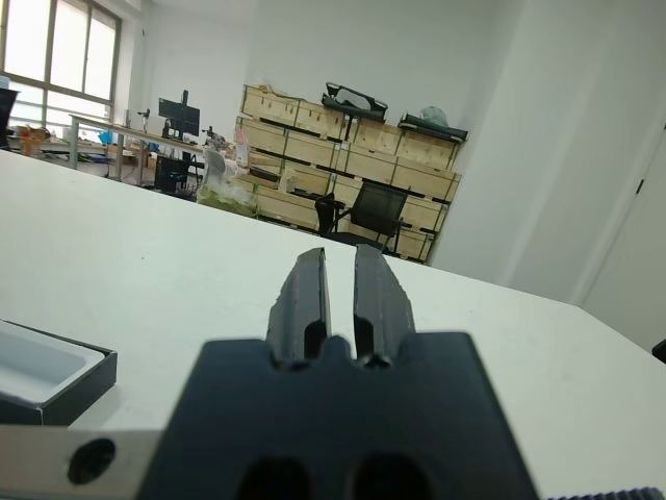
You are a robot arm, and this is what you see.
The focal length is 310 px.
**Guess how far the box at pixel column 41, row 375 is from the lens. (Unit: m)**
Looks like 0.16 m.

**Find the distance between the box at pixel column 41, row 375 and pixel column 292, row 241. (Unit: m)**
About 0.44 m, straight-line.

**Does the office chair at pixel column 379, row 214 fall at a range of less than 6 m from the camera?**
Yes

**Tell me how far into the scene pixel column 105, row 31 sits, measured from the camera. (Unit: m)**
3.72 m from the camera.

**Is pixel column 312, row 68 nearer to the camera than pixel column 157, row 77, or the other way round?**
Pixel column 312, row 68 is nearer the lens.

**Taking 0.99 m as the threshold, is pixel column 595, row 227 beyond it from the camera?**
Yes

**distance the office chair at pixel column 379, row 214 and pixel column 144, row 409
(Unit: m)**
About 2.31 m, straight-line.

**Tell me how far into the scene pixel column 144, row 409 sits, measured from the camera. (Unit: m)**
Looks like 0.16 m.

